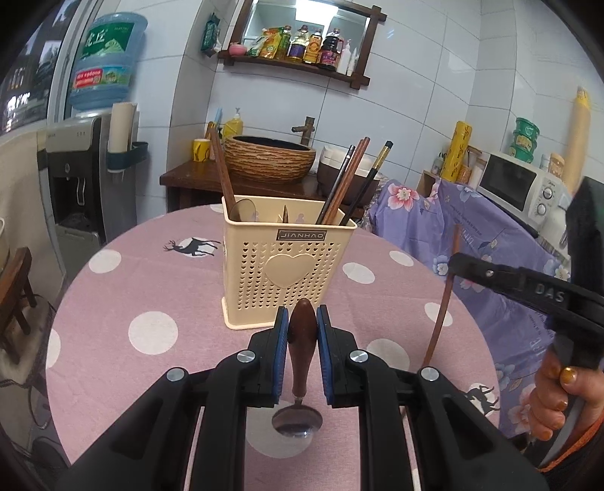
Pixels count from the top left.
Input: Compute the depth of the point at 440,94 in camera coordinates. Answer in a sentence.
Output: I'd estimate 93.0cm.
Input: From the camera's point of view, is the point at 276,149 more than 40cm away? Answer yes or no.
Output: yes
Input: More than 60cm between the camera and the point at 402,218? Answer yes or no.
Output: yes
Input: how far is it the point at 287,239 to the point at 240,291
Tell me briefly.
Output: About 8.1cm apart.
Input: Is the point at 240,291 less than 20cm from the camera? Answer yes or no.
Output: no
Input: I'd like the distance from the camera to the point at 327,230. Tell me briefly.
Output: Close to 23.4cm.
